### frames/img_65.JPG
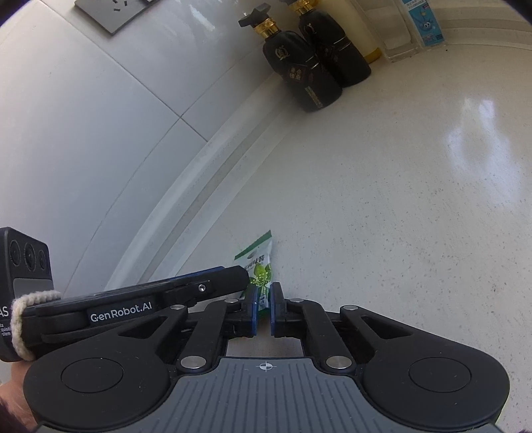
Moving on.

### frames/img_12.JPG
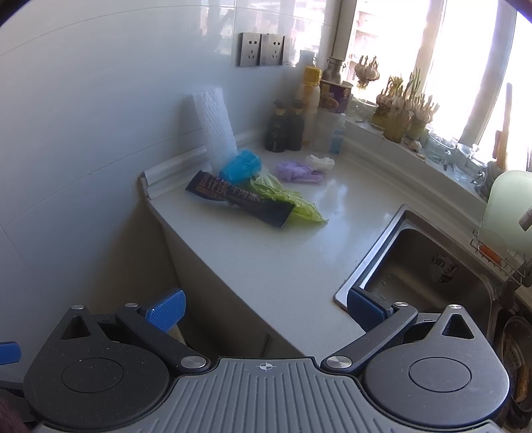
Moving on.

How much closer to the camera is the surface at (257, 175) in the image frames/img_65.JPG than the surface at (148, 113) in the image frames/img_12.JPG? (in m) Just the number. 0.123
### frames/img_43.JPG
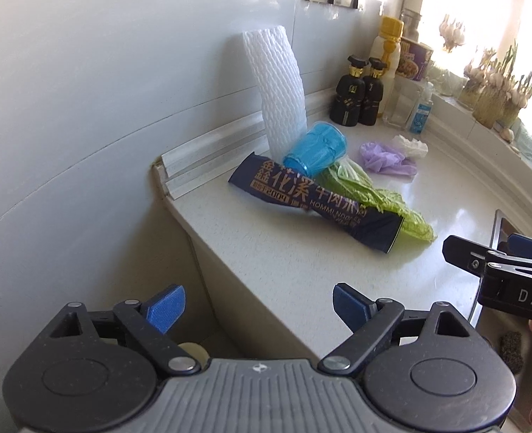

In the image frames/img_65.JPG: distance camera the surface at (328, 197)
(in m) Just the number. 0.197
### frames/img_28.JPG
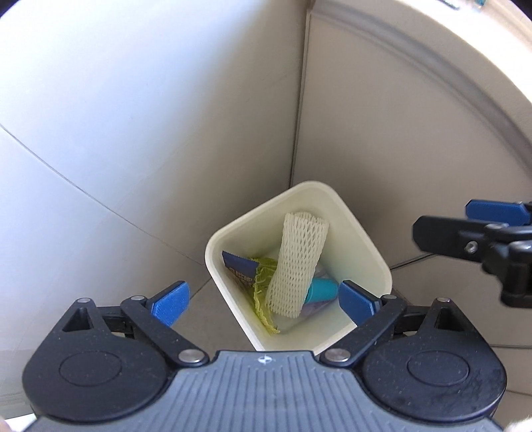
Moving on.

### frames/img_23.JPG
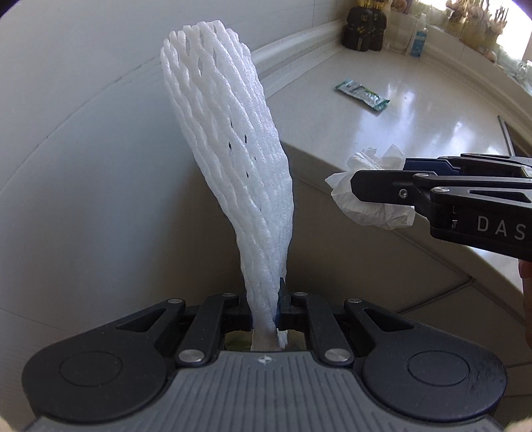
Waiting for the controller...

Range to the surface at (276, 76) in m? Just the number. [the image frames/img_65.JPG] 0.296
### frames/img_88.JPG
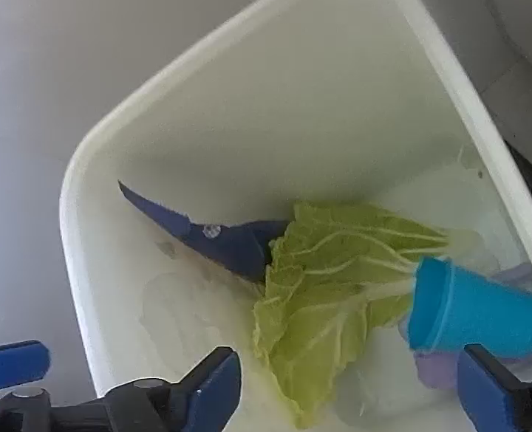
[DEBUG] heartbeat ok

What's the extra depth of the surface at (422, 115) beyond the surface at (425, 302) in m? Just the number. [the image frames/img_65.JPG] 0.065
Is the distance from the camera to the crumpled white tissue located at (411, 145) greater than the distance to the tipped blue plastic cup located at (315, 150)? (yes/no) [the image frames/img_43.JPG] Yes
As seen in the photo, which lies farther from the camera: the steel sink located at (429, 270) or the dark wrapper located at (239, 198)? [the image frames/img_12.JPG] steel sink
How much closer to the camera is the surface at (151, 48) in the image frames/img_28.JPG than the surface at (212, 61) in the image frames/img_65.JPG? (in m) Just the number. 0.079
